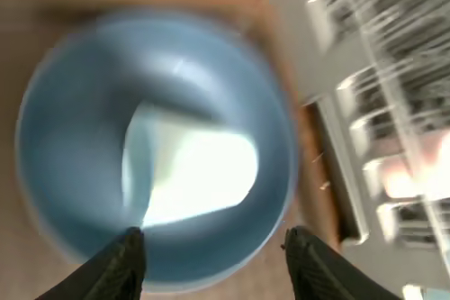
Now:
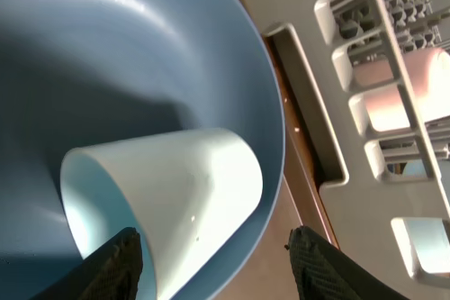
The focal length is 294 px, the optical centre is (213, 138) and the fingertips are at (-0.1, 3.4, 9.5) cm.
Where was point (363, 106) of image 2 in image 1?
[376, 173]
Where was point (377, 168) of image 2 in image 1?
[390, 232]
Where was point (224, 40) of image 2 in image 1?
[258, 105]
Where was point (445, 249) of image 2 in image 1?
out of view
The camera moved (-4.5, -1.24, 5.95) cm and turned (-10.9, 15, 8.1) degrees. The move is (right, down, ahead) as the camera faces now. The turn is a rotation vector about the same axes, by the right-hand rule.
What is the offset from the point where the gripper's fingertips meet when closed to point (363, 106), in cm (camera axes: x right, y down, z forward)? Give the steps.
Same point in image 1: (376, 173)
Lens distortion: small
Corrected for the turn = (376, 173) rotated by (10.9, -15, -8.1) degrees = (286, 100)
Parallax in x = 286 − 363 = -77 px
Pixels from centre = 286 − 213 = 73 px
Depth = (focal length × move right − pixels from centre × move ahead) / parallax = (294 × (-4.5) − 73 × 5.95) / (-77) = (-1323 − 434.35) / (-77) = -1757.35 / (-77) = 22.8 cm
Right of the camera = (x − centre x) × depth / focal length = (363 − 213) × 22.8 / 294 = 11.6 cm
Down from the camera = (y − centre y) × depth / focal length = (106 − 138) × 22.8 / 294 = -2.5 cm
Offset = (right, down, depth) − fingertips = (11.6, -2.5, 22.8) − (-0.1, 3.4, 9.5) = (11.7, -5.9, 13.3) cm
Between the fingers? no
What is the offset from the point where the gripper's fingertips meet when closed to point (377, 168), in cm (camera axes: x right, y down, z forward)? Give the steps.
Same point in image 1: (390, 232)
Lens distortion: small
Corrected for the turn = (390, 232) rotated by (10.9, -15, -8.1) degrees = (300, 149)
Parallax in x = 300 − 377 = -77 px
Pixels from centre = 300 − 213 = 87 px
Depth = (focal length × move right − pixels from centre × move ahead) / parallax = (294 × (-4.5) − 87 × 5.95) / (-77) = (-1323 − 517.65) / (-77) = -1840.65 / (-77) = 23.9 cm
Right of the camera ≈ 13.5 cm
Down from the camera ≈ 2.5 cm
Offset = (right, down, depth) − fingertips = (13.5, 2.5, 23.9) − (-0.1, 3.4, 9.5) = (13.6, -0.9, 14.4) cm
Between the fingers? no
